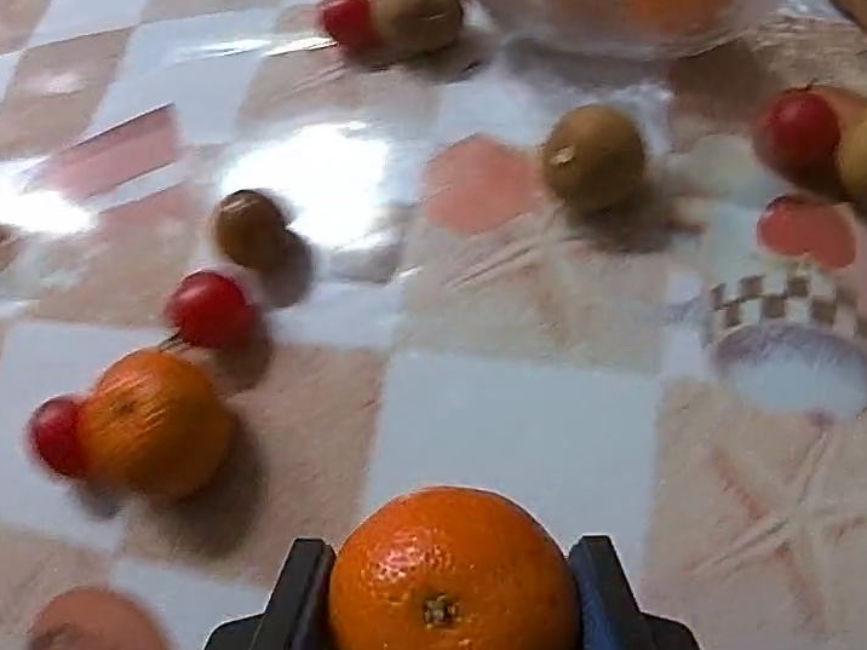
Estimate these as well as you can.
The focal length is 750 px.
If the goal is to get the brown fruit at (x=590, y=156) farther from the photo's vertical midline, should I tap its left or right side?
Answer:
Left
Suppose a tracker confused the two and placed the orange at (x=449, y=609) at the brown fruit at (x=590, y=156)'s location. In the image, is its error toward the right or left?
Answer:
Right
